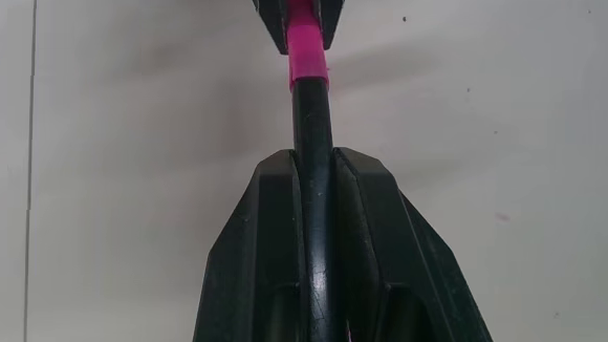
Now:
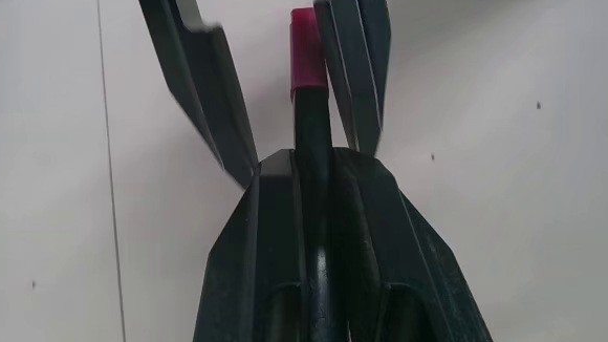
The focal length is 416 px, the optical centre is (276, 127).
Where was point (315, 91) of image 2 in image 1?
on the gripper
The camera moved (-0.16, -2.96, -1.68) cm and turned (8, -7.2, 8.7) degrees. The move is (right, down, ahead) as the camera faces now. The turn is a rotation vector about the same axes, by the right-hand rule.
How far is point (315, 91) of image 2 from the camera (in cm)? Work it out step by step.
Same point in image 1: it moves with the camera, so can't triangulate
Depth ≈ 9.7 cm
